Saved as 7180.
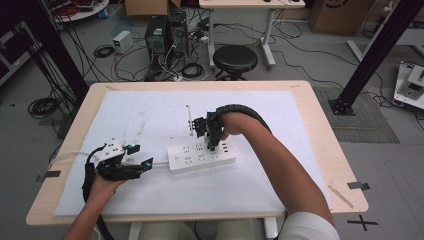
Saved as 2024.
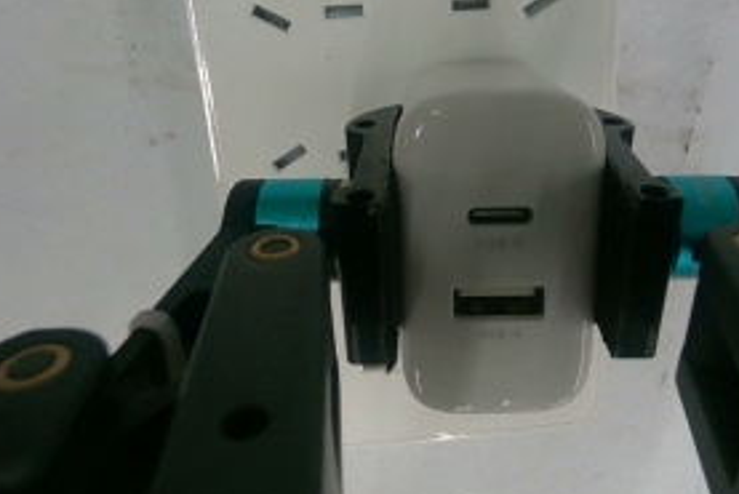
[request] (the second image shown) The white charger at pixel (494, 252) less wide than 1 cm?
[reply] nope
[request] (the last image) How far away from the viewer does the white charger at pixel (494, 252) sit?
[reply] 9.2 cm
